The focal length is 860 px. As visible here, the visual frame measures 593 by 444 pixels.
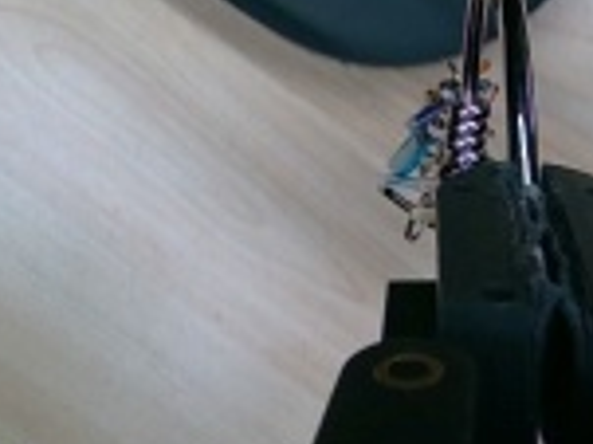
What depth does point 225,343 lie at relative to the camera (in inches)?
13.55

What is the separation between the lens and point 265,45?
12.87 inches

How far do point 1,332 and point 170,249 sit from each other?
72 millimetres

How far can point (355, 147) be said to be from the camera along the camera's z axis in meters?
0.329

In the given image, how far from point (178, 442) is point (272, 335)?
0.186ft

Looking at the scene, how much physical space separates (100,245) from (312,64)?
106 millimetres

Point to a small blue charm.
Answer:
[426,151]

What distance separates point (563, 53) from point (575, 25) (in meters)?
0.011

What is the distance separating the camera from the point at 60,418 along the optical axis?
1.164 feet

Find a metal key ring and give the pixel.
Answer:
[500, 53]

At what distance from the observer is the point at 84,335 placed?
350 mm

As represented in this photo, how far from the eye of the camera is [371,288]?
335mm

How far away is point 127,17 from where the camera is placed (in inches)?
13.03

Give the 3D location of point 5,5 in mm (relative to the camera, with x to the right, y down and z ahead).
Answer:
(-104, -79, 335)

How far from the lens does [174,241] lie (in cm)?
34.1

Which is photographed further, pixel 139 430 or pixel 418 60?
pixel 139 430

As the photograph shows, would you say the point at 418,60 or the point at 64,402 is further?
the point at 64,402

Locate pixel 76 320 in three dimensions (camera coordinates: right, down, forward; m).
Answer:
(-0.082, 0.038, 0.349)
